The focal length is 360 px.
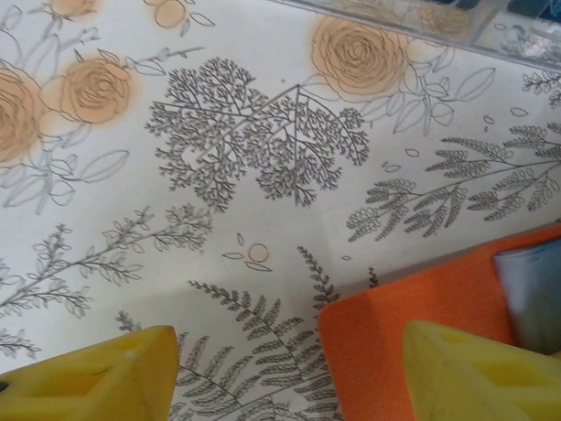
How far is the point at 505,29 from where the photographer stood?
14.5 centimetres

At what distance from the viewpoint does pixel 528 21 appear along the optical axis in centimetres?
14.5

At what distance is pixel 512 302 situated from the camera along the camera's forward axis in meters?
0.130

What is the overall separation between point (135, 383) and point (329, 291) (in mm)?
81

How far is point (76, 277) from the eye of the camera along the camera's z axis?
13.4 cm

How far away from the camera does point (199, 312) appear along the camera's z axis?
13.4cm

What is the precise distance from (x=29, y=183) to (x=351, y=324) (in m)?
0.133

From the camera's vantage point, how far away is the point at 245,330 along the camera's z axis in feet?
0.439

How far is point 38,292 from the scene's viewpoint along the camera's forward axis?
13.3 centimetres

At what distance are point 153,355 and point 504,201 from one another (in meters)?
0.137

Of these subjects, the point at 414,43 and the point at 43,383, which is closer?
the point at 43,383

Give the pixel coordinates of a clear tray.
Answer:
(391, 14)

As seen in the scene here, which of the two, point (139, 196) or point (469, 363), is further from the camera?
point (139, 196)

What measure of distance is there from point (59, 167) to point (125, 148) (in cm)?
2.7

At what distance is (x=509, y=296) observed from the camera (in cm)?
13.1

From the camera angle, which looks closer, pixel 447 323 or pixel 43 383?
pixel 43 383

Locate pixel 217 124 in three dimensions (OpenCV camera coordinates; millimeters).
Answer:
(-25, -34, 140)

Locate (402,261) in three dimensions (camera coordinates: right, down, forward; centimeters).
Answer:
(4.7, 2.0, 13.7)
